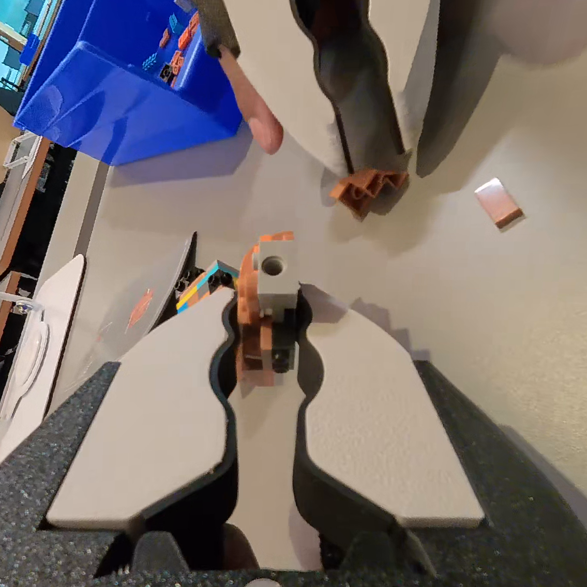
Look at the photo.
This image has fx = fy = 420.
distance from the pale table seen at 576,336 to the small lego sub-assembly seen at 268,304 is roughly 8.0 cm
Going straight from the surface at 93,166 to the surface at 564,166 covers 56.8 cm.
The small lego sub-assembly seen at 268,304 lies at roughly 10.4 cm from the camera.
